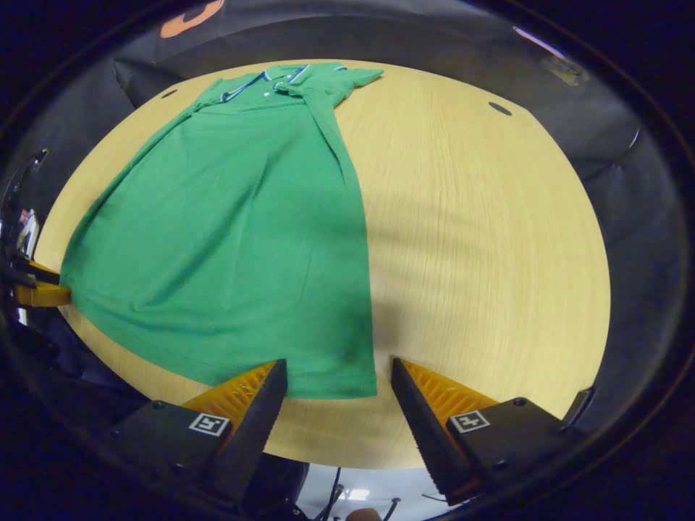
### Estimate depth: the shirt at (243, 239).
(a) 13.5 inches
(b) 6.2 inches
b

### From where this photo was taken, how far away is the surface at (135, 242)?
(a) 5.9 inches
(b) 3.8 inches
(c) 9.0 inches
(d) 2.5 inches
a

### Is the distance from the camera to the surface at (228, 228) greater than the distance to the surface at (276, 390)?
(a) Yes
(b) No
a

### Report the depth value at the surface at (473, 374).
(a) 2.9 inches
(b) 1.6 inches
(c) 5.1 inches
c

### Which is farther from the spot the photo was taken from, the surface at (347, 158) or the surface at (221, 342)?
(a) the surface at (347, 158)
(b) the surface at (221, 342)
a

